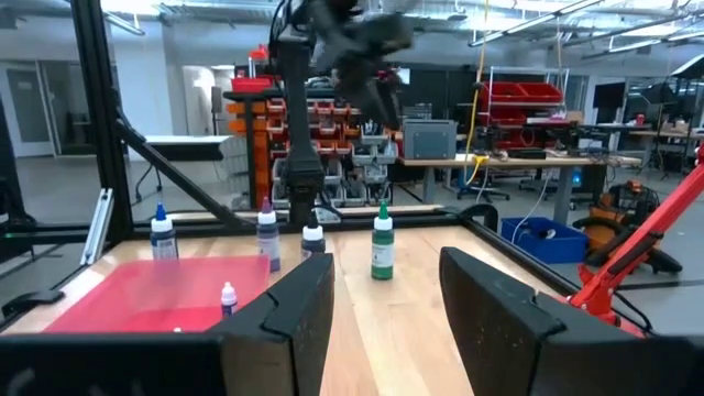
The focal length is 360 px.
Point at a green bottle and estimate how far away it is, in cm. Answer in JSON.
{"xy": [382, 244], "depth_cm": 53.4}
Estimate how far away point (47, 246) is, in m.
2.734
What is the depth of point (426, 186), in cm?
259.5
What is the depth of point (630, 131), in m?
3.606
